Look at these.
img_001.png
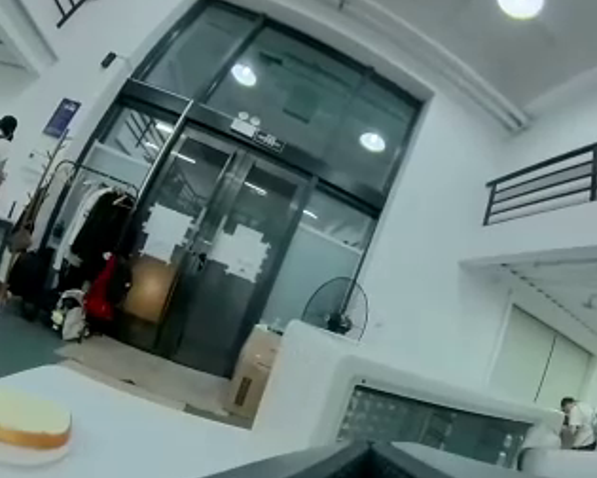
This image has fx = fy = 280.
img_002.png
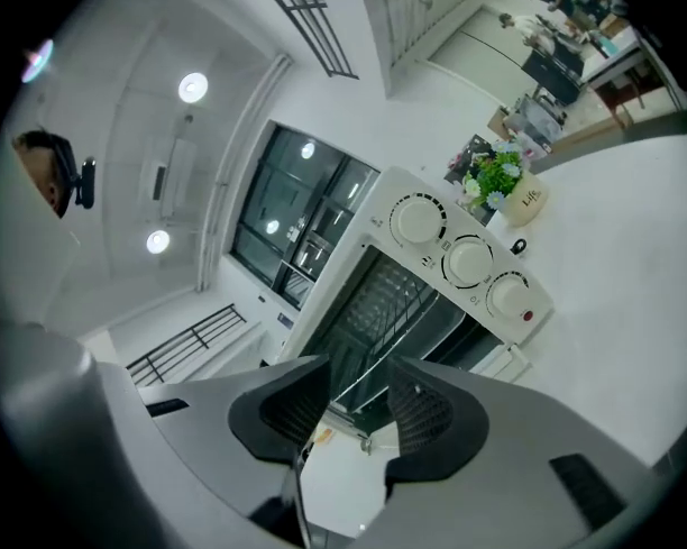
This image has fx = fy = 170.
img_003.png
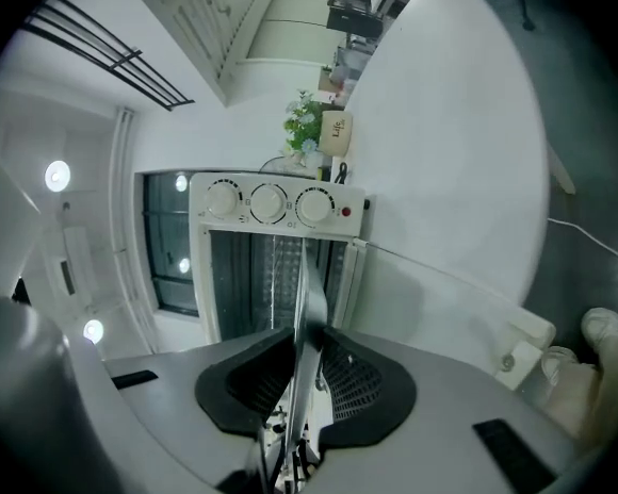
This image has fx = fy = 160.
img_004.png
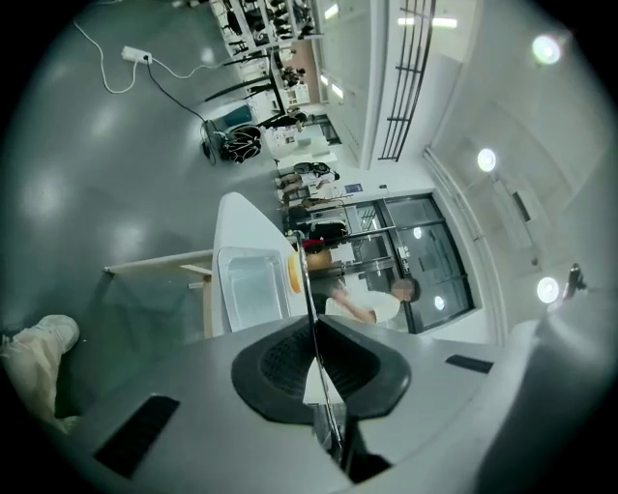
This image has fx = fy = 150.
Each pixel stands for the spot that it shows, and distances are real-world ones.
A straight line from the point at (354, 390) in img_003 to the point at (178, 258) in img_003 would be 4.20 metres long.
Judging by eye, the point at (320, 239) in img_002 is 3.34 metres from the camera.
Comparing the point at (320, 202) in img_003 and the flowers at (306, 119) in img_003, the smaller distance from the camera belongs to the point at (320, 202) in img_003.
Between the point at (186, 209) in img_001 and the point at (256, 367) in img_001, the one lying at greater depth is the point at (186, 209) in img_001.
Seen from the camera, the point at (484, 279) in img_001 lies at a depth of 3.21 metres.
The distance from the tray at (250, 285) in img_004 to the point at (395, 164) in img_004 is 4.78 metres.
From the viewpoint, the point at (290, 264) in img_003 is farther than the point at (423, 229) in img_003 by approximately 0.35 metres.
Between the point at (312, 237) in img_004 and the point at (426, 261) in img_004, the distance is 2.80 metres.
